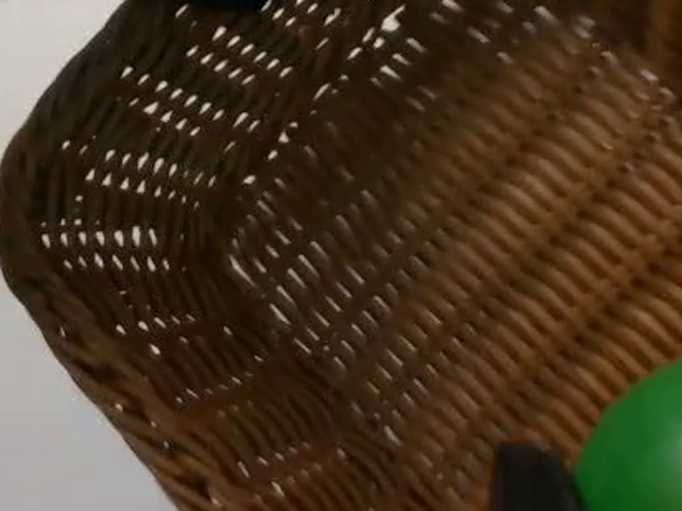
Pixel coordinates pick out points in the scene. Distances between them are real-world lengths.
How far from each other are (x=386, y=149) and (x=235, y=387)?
0.101m

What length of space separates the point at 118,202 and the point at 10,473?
14.9cm

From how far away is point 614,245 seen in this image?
323 mm

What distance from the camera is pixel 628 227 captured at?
32.3cm

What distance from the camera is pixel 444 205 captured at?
1.129 ft

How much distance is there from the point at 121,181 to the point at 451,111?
115mm

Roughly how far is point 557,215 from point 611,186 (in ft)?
0.065

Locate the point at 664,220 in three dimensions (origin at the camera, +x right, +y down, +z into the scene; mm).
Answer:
(102, -11, 319)

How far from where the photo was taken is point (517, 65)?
34.6cm

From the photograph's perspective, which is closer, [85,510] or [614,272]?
[614,272]

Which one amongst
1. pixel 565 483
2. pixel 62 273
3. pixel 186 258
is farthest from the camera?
pixel 186 258

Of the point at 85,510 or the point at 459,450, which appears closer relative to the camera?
the point at 459,450

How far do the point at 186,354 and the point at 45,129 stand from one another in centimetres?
7.9

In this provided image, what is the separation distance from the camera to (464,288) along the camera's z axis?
336 millimetres

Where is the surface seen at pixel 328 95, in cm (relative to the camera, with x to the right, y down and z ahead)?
(-0.4, -5.7, 36.0)

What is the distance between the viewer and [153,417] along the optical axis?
0.893ft

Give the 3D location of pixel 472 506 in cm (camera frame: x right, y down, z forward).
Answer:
(4.1, 7.9, 31.9)

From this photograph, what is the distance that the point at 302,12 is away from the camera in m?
0.325

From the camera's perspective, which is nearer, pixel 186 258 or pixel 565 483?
pixel 565 483

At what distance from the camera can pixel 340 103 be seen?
360 mm

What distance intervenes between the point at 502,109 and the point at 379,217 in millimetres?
56

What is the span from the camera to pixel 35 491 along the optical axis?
0.403 m

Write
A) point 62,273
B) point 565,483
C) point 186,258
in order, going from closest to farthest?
point 565,483 < point 62,273 < point 186,258
